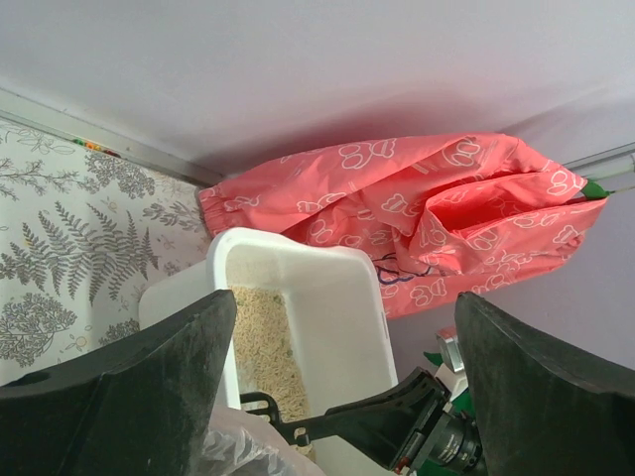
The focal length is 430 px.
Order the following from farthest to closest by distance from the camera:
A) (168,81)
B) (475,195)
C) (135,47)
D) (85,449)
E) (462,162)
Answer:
1. (475,195)
2. (462,162)
3. (168,81)
4. (135,47)
5. (85,449)

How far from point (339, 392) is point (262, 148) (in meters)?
0.355

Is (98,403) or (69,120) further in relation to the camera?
(69,120)

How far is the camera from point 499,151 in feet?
1.495

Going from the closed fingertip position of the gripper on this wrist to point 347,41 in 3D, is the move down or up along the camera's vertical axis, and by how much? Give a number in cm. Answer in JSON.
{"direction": "up", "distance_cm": 20.6}

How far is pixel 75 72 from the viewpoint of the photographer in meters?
0.408

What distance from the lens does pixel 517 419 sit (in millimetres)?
91

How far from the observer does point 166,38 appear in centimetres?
37.6

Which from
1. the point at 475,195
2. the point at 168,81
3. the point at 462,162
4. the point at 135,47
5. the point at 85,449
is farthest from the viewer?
the point at 475,195

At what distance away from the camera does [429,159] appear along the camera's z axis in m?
0.477

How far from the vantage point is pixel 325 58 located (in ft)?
1.382

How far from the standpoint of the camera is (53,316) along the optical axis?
1.260 feet

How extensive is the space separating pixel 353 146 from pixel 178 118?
20.1 cm

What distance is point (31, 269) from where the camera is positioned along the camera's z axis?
14.98 inches

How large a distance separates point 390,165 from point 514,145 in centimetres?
13.7

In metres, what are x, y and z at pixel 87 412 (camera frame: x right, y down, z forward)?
(-0.036, 0.027, 0.069)

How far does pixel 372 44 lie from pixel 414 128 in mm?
185

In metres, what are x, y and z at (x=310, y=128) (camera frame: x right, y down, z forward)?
(-0.008, -0.138, 0.542)

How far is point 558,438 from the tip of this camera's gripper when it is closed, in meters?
0.084

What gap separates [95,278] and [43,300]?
0.168ft

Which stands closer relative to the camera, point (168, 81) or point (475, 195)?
point (168, 81)

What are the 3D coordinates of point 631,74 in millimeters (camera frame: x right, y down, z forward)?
(400, -209, 510)

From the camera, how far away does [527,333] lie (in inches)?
3.84

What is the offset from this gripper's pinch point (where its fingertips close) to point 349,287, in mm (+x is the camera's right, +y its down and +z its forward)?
(38, 50, 461)

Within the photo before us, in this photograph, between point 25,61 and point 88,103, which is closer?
point 25,61

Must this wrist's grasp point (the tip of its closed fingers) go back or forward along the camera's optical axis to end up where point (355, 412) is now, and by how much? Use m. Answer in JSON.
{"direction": "forward", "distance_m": 0.292}

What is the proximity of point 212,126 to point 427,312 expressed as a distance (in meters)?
0.579
